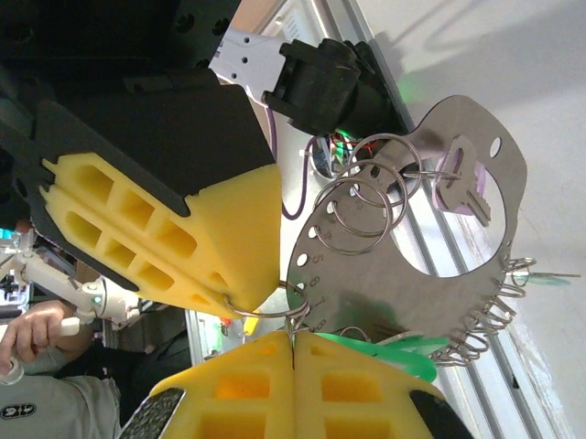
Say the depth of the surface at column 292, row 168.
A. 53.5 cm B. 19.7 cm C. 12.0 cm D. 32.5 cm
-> A
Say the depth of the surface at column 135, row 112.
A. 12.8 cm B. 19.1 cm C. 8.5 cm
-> C
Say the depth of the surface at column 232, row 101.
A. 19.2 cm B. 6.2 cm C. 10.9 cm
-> C
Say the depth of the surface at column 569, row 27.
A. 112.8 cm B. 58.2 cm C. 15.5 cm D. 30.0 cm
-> D
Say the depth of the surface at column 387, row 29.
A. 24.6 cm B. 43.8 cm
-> B
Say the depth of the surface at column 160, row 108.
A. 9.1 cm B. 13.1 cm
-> A
